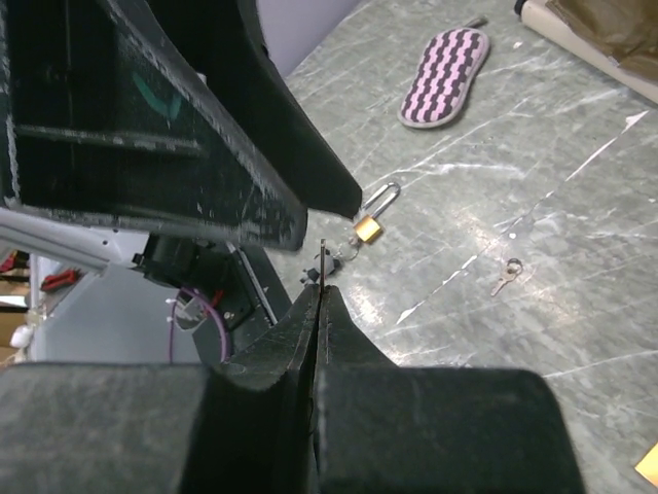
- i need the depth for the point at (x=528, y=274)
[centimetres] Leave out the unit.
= 39.7
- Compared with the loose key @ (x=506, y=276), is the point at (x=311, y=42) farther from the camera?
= Yes
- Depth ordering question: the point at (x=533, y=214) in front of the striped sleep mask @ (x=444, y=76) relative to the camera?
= Yes
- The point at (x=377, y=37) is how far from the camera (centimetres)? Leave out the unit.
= 64.8
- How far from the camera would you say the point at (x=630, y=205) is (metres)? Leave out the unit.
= 0.372
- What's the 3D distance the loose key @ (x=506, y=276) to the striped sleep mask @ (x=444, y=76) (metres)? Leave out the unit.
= 0.275
